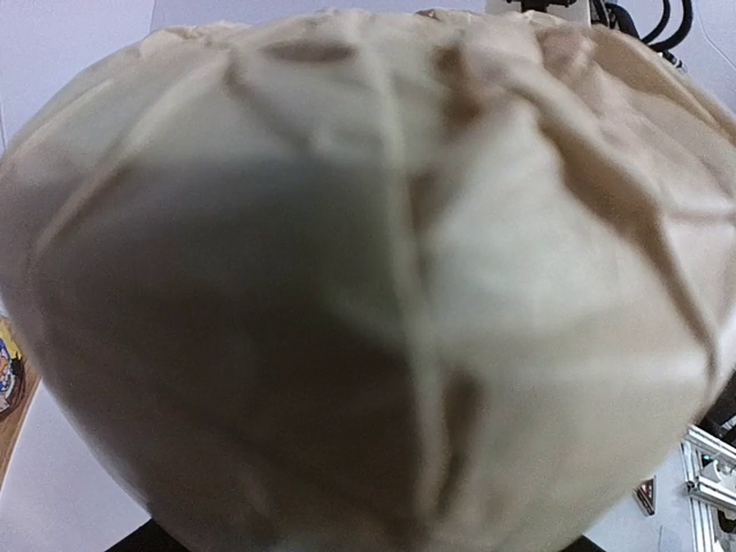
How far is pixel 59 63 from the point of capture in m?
0.462

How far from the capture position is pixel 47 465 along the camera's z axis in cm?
23.7

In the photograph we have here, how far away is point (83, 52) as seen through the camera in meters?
0.499

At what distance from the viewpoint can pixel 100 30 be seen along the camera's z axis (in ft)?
1.661

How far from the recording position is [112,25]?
525 mm
